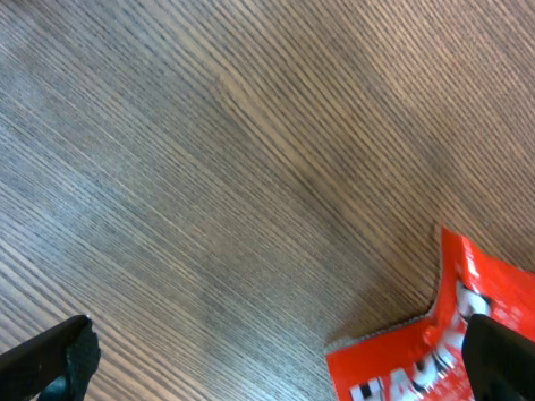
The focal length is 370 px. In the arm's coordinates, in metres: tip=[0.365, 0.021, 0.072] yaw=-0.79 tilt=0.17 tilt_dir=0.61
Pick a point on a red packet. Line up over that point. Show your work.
Red packet: at (397, 372)
Going straight down, the gripper lands at: (274, 225)
Offset right in the picture ≈ 0.062 m
Offset up in the picture ≈ -0.073 m
Picture right, in the arm's axes = (cos(yaw), sin(yaw)) = (cos(-0.79), sin(-0.79)) = (0.704, -0.710)
Picture up, in the arm's axes = (-sin(yaw), cos(yaw)) = (0.710, 0.704)
Move = offset right × picture right + offset up × picture up = 0.062 × (0.704, -0.710) + (-0.073) × (0.710, 0.704) = (-0.008, -0.095) m
New position = tip + move = (0.365, 0.021) + (-0.008, -0.095) = (0.357, -0.074) m
Distance to move = √((-0.008)² + (-0.095)²) = 0.095 m
Already lined up (within 0.02 m)? 0.095 ≥ 0.02, so no
